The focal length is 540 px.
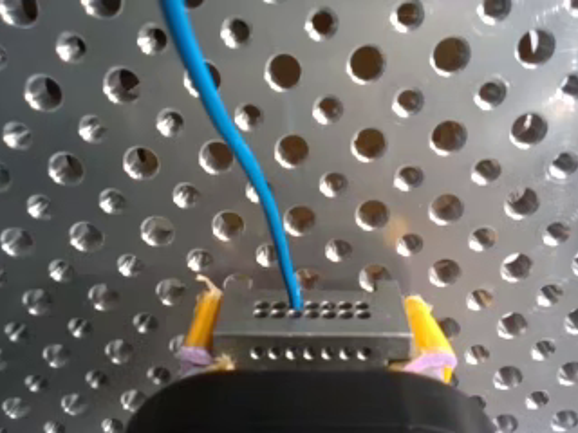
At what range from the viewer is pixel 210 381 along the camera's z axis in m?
0.08

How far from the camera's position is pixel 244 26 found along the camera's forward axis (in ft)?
0.44

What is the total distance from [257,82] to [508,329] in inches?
4.18

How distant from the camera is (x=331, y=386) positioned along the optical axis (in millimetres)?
81

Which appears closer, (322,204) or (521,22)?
(521,22)

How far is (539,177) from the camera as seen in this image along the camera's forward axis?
0.14m

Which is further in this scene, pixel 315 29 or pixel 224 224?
pixel 224 224

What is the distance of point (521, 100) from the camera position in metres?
0.14

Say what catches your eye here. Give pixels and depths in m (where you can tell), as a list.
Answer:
- blue cable (226, 136)
- dark connector (309, 334): 0.109 m
- perforated table (508, 181): 0.143 m

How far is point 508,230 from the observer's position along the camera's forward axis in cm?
14.9

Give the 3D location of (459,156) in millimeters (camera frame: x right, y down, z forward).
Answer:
(45, -16, 141)

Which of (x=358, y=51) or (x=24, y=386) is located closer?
(x=358, y=51)

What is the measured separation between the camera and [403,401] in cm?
7.8

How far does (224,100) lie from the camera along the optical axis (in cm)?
13.8

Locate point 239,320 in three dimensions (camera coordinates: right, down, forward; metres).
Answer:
(-0.010, 0.022, 0.113)

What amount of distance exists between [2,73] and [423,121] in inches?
4.13

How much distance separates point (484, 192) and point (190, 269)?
85 millimetres

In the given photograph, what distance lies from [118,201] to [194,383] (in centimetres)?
8.3
